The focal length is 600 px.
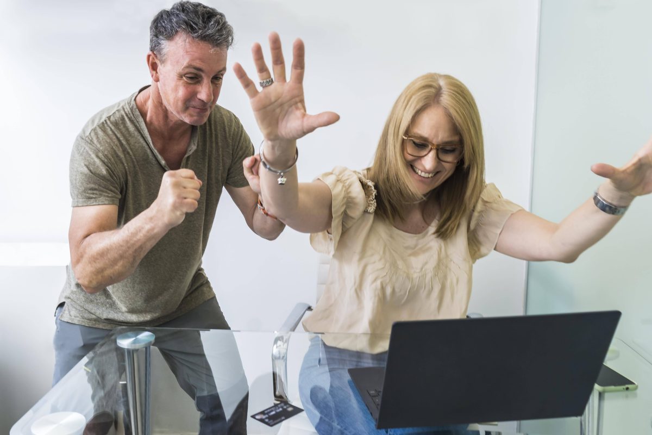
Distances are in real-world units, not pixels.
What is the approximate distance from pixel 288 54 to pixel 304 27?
5.6 inches

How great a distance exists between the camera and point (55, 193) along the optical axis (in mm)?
2922

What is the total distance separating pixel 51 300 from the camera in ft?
8.90

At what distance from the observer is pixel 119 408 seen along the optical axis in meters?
1.25

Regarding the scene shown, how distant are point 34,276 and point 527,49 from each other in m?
2.44

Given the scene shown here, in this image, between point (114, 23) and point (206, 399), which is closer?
point (206, 399)

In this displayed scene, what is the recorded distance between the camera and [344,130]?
2.83 m

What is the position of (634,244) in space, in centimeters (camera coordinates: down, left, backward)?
(8, -96, -186)

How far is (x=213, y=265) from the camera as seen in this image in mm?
2988

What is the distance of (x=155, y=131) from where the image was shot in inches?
78.5

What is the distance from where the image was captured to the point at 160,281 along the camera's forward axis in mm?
2006

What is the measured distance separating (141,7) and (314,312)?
175cm

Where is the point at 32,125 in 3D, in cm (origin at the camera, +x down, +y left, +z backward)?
(-44, 140, -287)

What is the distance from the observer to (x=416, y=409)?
3.51ft

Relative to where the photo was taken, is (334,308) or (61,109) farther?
(61,109)

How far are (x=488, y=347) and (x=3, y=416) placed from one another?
9.08 feet

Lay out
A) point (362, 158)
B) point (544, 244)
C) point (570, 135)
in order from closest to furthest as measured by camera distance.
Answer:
point (544, 244) < point (570, 135) < point (362, 158)

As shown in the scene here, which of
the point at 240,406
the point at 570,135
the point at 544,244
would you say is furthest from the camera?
the point at 570,135

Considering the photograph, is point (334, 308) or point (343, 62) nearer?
point (334, 308)

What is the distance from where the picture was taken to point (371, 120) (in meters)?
2.82

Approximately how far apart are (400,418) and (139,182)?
123cm

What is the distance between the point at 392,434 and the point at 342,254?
2.39 ft

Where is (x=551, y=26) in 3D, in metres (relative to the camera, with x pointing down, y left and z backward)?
(-0.82, -0.96, -2.57)
